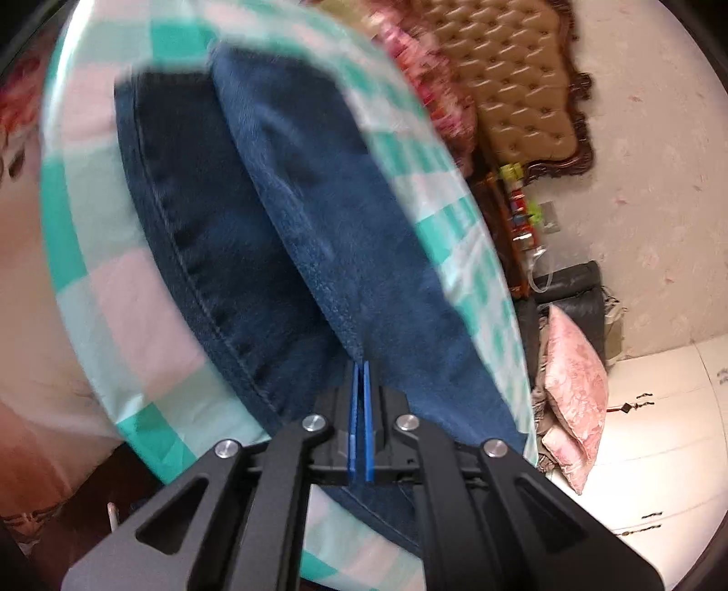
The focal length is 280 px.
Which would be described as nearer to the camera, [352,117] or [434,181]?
[352,117]

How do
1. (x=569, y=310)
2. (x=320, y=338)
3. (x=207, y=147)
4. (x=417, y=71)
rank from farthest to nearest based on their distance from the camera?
(x=569, y=310) > (x=417, y=71) > (x=320, y=338) > (x=207, y=147)

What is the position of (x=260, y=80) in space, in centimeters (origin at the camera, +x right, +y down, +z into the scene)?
(-7.5, -15.8, 14.7)

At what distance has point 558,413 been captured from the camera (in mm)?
800

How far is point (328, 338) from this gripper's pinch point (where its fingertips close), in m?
0.046

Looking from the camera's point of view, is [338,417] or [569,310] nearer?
[338,417]

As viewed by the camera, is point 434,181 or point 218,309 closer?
point 218,309

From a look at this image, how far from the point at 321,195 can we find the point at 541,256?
1388mm

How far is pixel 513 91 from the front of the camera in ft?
3.032

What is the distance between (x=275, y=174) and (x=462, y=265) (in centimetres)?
31.4

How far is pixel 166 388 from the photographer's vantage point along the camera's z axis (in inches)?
3.68

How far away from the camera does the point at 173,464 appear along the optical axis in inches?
3.38

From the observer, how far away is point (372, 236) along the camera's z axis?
0.721ft

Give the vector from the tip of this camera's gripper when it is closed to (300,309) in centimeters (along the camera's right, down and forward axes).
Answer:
(-3.6, -2.9, 2.6)

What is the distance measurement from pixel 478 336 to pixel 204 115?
0.404m

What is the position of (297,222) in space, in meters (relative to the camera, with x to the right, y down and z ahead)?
(-0.038, -0.044, 0.152)

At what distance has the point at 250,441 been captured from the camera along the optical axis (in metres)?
0.118

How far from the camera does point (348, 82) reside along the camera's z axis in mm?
250

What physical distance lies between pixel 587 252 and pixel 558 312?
49.2 centimetres

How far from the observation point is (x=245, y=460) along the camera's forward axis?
63 mm

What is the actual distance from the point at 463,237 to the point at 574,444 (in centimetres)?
111.2

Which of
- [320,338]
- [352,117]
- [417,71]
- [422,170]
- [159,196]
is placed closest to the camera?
[159,196]

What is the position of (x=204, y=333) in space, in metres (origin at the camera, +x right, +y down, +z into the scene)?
(-0.072, 0.015, 0.111)

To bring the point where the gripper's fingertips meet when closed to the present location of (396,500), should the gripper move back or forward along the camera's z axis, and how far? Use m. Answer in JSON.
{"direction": "forward", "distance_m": 0.048}

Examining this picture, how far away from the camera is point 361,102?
0.264 m

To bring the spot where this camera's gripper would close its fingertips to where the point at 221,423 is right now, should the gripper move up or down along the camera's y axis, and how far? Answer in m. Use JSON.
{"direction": "down", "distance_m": 0.023}

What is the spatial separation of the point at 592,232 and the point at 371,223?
1566 mm
